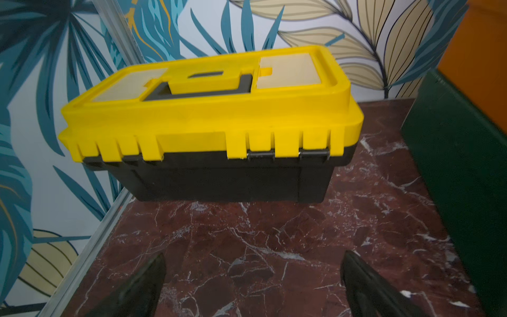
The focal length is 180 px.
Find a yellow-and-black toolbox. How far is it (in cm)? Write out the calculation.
Pixel: (208, 123)
Edge pixels: (66, 148), (363, 119)
Apparent size = sqrt((363 - 66)^2 + (148 - 119)^2) = 298 px
Actual size ≈ 33.6 cm
Distance = focal length * actual size / apparent size = 180 * 33.6 / 298 = 20.3 cm
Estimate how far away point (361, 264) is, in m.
0.08
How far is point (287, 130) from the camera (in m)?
0.17
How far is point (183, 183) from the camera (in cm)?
27.3
